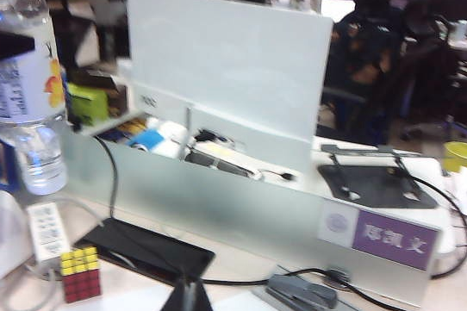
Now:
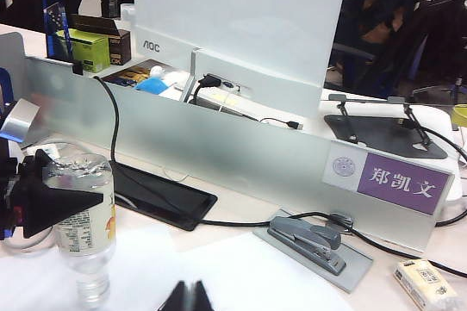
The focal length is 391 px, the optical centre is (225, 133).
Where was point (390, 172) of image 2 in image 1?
[382, 229]
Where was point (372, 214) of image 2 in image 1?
[368, 269]
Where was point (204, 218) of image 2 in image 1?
[202, 277]
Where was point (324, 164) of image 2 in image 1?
[318, 221]
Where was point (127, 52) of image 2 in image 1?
[124, 105]
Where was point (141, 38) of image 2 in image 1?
[138, 93]
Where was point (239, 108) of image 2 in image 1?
[234, 160]
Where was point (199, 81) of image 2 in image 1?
[195, 137]
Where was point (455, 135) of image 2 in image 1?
[446, 182]
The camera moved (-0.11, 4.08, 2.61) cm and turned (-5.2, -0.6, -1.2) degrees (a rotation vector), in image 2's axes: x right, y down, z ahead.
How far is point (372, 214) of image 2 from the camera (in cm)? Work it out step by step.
Same point in image 1: (368, 269)
Lens distortion: small
Corrected for the turn = (368, 269) rotated by (5.2, 0.6, 1.2) degrees = (366, 234)
Shift in y = 234 - 214 = 20 px
Pixels from centre = 234 - 133 = 101 px
Depth = (focal length * move down - pixels from centre * move ahead) / shift = (391 * 4.08 - 101 * 2.61) / 20 = (1595.28 - 263.61) / 20 = 1331.67 / 20 = 66.6 cm
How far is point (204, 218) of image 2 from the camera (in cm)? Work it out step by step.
Same point in image 1: (202, 277)
Lens distortion: small
Corrected for the turn = (202, 277) rotated by (5.2, 0.6, 1.2) degrees = (204, 237)
Shift in y = 237 - 218 = 19 px
Pixels from centre = 237 - 133 = 104 px
Depth = (focal length * move down - pixels from centre * move ahead) / shift = (391 * 4.08 - 104 * 2.61) / 19 = (1595.28 - 271.44) / 19 = 1323.84 / 19 = 69.7 cm
